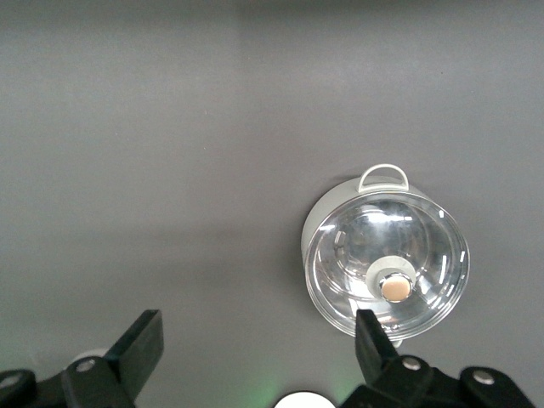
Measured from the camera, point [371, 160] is 58.0 cm away.
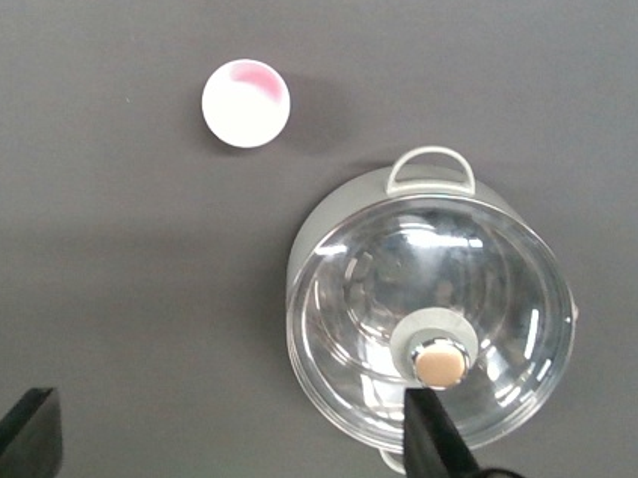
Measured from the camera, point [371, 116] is 58.8 cm away.
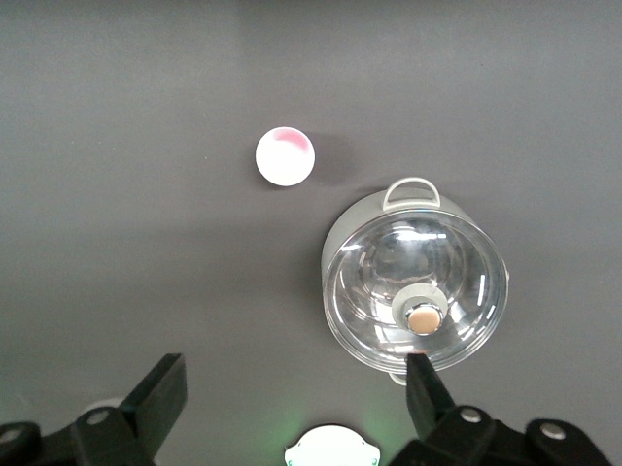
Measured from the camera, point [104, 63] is 53.8 cm away.
